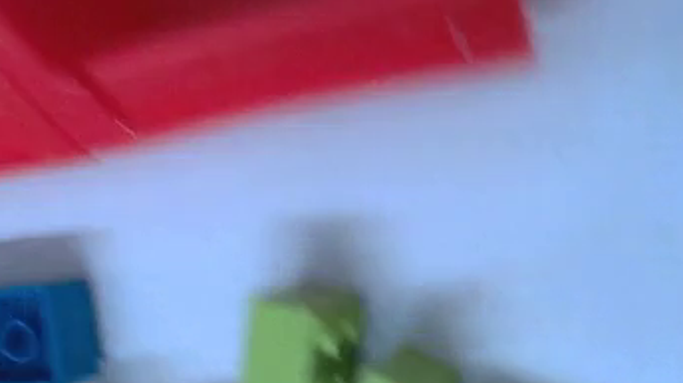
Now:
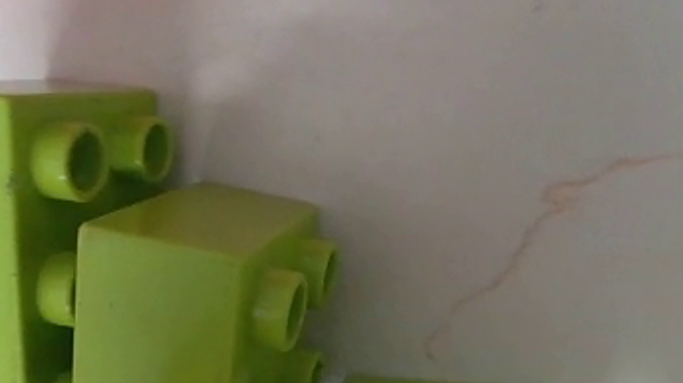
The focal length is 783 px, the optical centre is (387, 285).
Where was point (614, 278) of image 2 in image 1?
[499, 328]
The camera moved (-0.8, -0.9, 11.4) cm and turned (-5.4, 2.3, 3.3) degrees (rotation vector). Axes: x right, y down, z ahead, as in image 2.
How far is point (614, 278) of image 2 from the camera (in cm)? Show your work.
In image 1: (499, 328)
Lens distortion: small
Corrected for the turn = (499, 328) rotated by (5.4, -2.3, -3.3) degrees = (467, 249)
Disparity in x = 467 - 614 = -147 px
Pixels from centre = 467 - 387 = 80 px
Depth = (focal length * move right - pixels from centre * move ahead) / disparity = (783 * (-0.8) - 80 * 11.4) / (-147) = (-626.4 - 912) / (-147) = -1538.4 / (-147) = 10.5 cm
